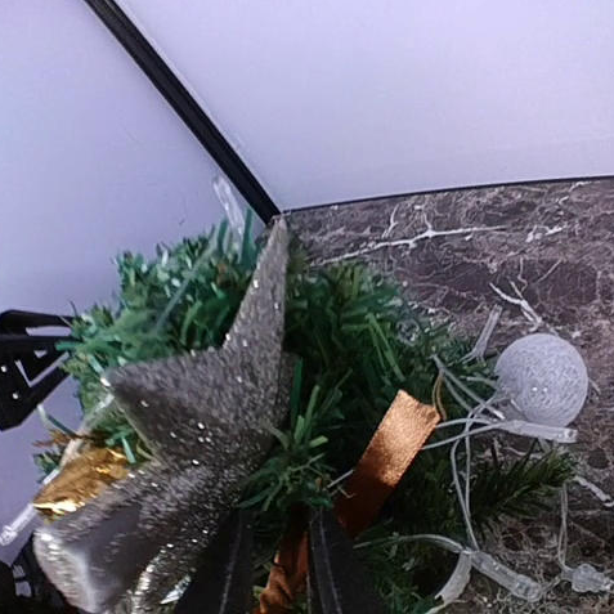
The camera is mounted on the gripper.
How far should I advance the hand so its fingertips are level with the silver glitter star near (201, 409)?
0.007 m.

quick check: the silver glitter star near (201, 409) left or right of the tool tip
From what I can see, left.

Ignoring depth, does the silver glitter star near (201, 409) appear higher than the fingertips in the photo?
Yes.

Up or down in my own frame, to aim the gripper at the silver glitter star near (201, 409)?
The gripper should go up.

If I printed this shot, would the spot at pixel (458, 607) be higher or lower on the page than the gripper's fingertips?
The spot at pixel (458, 607) is lower in the shot.

